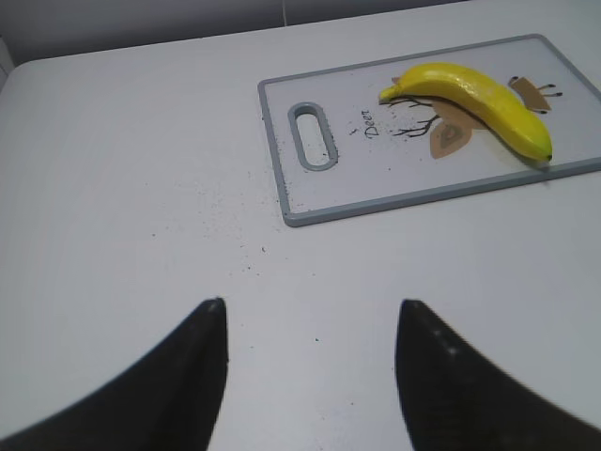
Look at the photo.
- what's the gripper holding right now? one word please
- nothing
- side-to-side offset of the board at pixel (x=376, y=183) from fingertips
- right 2.6 in
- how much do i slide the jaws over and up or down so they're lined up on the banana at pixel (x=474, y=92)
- right 6.8 in; up 0.7 in
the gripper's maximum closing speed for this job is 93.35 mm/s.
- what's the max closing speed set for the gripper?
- 93.35 mm/s
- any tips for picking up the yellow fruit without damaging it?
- grip it gently around the middle and don't squeeze hard, since it could bruise.
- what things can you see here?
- there's a banana on a grey-edged board on a white surface, plus two dark gripper fingers.
